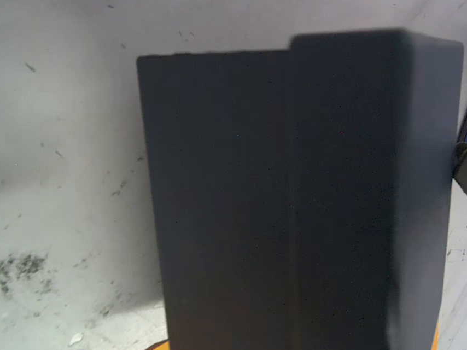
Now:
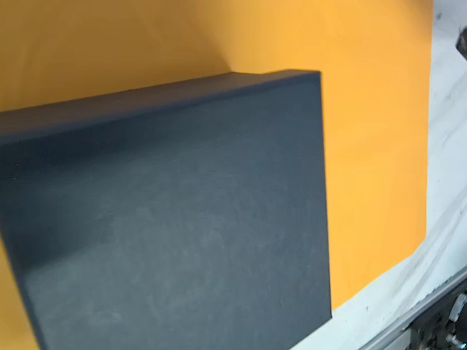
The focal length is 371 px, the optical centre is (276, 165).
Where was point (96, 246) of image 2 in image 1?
out of view
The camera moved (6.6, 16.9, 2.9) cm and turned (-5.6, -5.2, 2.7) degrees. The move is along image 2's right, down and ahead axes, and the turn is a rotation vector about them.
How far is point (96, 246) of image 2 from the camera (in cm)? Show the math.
Same point in image 1: out of view, so can't triangulate
Depth ≈ 12.1 cm
